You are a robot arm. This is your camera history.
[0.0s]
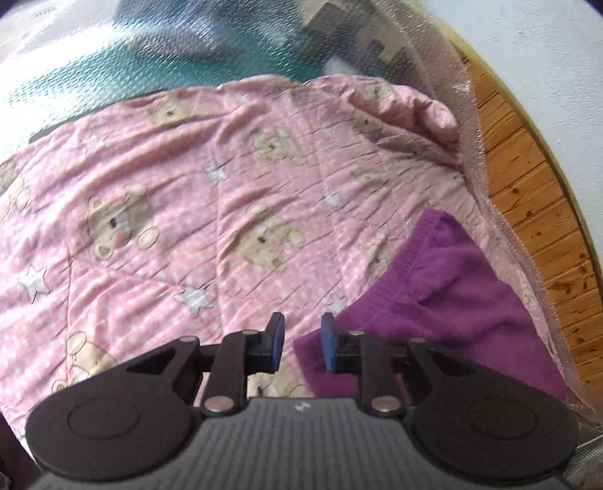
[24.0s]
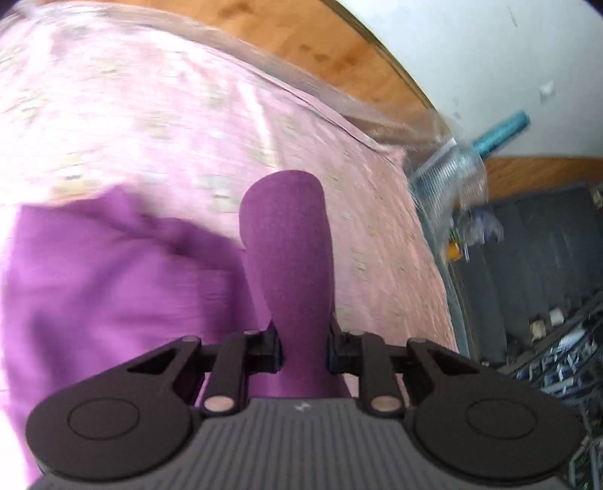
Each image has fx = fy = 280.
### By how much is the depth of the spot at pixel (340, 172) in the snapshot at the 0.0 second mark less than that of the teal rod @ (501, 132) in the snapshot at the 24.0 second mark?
53.0 cm

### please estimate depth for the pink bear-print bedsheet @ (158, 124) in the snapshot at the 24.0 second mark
approximately 28.5 cm

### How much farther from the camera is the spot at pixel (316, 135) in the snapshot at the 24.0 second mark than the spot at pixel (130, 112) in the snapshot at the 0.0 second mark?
34.6 cm

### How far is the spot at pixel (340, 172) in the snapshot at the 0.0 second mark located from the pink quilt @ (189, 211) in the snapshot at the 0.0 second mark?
approximately 18.3 cm

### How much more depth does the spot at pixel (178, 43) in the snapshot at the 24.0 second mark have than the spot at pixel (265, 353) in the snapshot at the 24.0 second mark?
approximately 24.7 cm

